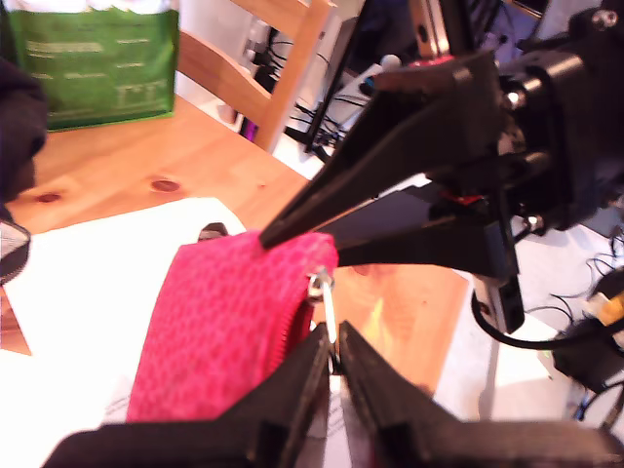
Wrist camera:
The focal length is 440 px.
Question: Work out how far the zipper seen at (322,293) is from the camera's viewpoint.
Answer: 147 millimeters

Question: Which object lies further away from the lens, the spot at (357,255) or the spot at (30,385)?
Answer: the spot at (30,385)

Question: Which object, the spot at (325,340) or the spot at (138,247), has more distance to the camera?
Answer: the spot at (138,247)

Question: checking depth order, the spot at (368,443) or the spot at (15,357) nearer the camera?
Answer: the spot at (368,443)

Question: Checking: how far is the spot at (113,346) from my camera right now?
Answer: 333 millimeters

